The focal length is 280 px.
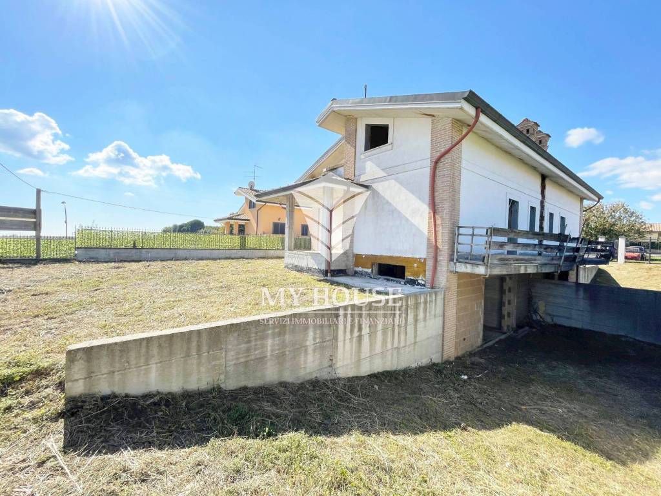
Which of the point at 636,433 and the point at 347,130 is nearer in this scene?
the point at 636,433

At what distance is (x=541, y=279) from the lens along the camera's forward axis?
11719mm

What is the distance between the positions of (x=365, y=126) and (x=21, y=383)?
9539mm

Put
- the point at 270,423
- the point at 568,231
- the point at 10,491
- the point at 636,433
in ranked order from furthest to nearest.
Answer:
the point at 568,231 > the point at 636,433 > the point at 270,423 > the point at 10,491

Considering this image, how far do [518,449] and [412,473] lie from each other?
218cm

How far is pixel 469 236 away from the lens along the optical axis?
299 inches

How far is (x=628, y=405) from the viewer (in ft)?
20.5

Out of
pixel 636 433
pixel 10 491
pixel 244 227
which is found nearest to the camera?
pixel 10 491

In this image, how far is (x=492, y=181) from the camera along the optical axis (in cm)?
877

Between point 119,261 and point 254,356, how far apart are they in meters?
9.76

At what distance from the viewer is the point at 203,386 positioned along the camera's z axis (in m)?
3.70

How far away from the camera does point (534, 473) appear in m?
3.84

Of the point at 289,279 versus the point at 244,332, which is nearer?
the point at 244,332

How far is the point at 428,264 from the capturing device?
748 cm

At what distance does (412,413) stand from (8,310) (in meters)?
7.19

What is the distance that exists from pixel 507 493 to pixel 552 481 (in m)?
0.97

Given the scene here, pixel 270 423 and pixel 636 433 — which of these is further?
pixel 636 433

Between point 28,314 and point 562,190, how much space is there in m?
19.4

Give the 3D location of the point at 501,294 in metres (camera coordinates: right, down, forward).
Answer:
(6.82, 1.87, 11.28)

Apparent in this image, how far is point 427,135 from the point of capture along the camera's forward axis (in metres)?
7.61

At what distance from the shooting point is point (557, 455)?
14.2ft

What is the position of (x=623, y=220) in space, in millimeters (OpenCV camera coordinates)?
(29285, -2744, 28266)

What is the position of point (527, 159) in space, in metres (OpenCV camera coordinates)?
(6.83, -3.06, 9.82)
